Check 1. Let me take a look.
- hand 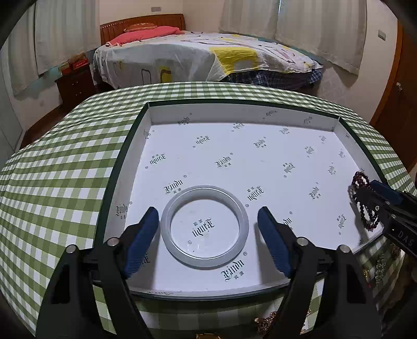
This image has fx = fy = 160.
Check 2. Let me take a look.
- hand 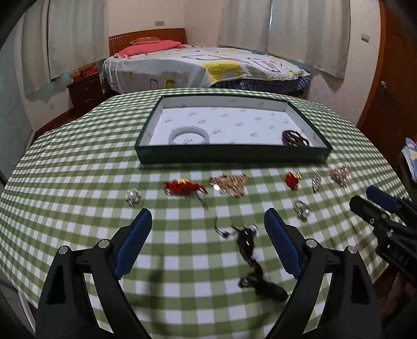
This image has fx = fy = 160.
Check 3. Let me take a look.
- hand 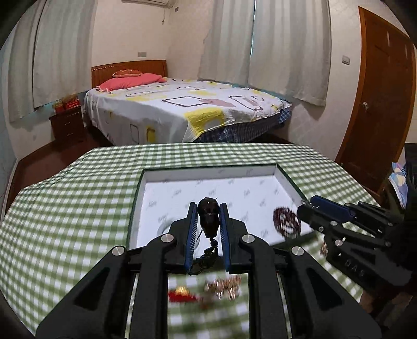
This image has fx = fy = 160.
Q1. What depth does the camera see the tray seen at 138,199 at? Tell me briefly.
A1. Estimated at 0.276 m.

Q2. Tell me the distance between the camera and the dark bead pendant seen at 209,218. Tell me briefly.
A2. Somewhere near 0.111 m.

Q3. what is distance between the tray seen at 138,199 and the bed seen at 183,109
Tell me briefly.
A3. Looks like 0.460 m.

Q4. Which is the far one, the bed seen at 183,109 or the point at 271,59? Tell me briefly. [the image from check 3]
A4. The point at 271,59 is further.

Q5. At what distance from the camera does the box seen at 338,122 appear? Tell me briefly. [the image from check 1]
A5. I'd say 0.215 m.

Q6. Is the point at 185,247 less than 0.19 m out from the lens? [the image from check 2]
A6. Yes.

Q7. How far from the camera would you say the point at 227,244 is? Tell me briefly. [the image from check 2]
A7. 0.152 m.

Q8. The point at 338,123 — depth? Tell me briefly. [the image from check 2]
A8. 0.399 m from the camera.

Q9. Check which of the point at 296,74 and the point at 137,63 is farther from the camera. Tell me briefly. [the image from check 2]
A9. That's the point at 296,74.

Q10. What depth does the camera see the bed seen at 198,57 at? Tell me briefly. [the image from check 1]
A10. It's 0.386 m away.

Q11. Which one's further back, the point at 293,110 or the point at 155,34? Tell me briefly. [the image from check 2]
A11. Looks like the point at 155,34.

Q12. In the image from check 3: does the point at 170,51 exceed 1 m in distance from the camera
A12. Yes.

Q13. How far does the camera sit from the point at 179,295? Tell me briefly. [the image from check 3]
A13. Somewhere near 0.155 m.

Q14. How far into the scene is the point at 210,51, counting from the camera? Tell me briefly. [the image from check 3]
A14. The camera is 1.725 m from the point at 210,51.

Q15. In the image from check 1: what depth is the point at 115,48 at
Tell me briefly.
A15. Roughly 0.840 m from the viewpoint.

